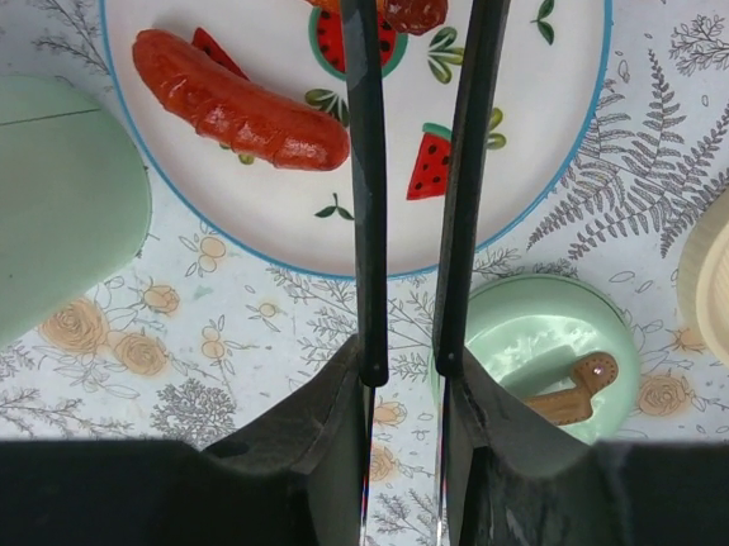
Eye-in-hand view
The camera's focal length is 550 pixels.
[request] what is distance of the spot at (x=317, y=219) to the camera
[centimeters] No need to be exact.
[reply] Approx. 27 cm.
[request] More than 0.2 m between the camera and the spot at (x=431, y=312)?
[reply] Yes.
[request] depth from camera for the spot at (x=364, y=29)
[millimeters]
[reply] Approx. 98 mm.
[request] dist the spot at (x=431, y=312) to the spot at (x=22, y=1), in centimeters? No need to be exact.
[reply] Approx. 24 cm.
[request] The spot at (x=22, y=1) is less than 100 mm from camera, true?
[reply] No.
